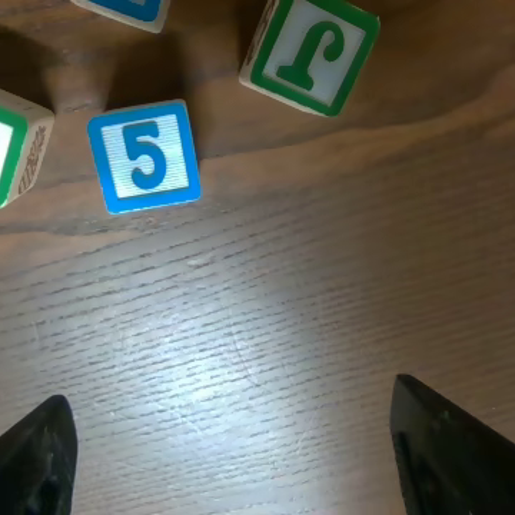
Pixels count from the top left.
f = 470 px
- Gripper-to-blue-topped block @ x=142, y=142 alignment offset, please.
a. 23 mm right, 44 mm down
b. 23 mm right, 44 mm up
c. 23 mm left, 44 mm down
d. 23 mm left, 44 mm up
- d. 23 mm left, 44 mm up
- would 29 mm of forward travel leave the gripper short of the blue-topped block @ x=142, y=142
a. No
b. Yes
- b. Yes
